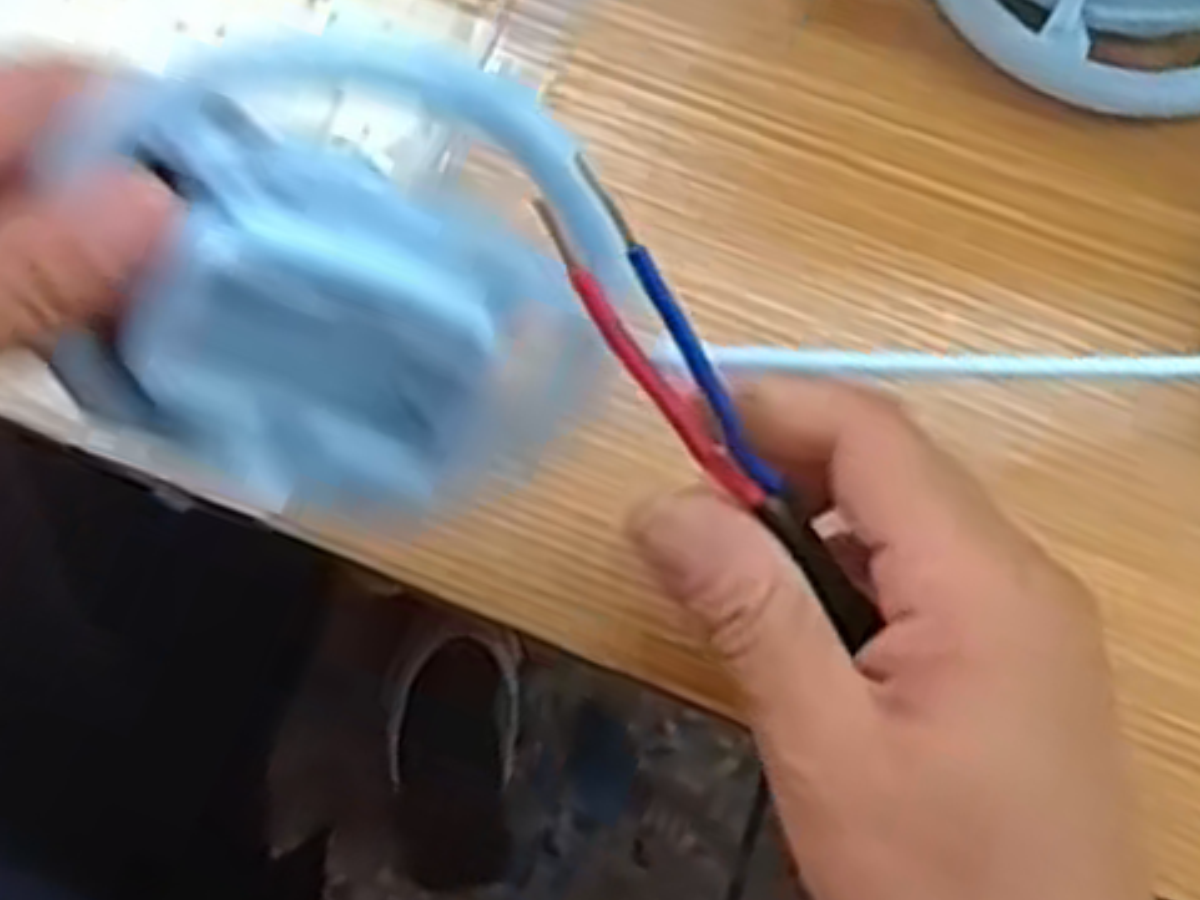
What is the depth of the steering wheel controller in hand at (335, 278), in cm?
29.5
